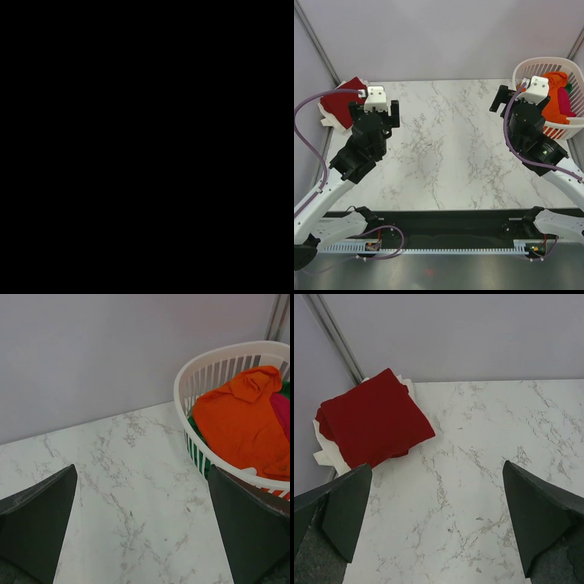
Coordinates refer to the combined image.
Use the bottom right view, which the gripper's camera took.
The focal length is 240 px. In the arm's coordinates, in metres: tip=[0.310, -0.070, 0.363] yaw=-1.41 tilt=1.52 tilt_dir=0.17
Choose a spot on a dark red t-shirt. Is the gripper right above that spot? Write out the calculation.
Dark red t-shirt: pixel (372, 418)
Going straight down, the gripper lands at: (464, 564)
Offset right in the picture ≈ -0.176 m
Offset up in the picture ≈ 0.269 m
Picture right, in the arm's axes = (cos(yaw), sin(yaw)) = (cos(-1.41), sin(-1.41)) = (0.160, -0.987)
Picture up, in the arm's axes = (-sin(yaw), cos(yaw)) = (0.987, 0.160)
Move = offset right × picture right + offset up × picture up = -0.176 × (0.160, -0.987) + 0.269 × (0.987, 0.160) = (0.237, 0.217) m
New position = tip + move = (0.310, -0.070) + (0.237, 0.217) = (0.547, 0.147) m
Length of the move = √(0.237² + 0.217²) = 0.321 m
Lined up (within 0.02 m)? 0.321 ≥ 0.02, so no
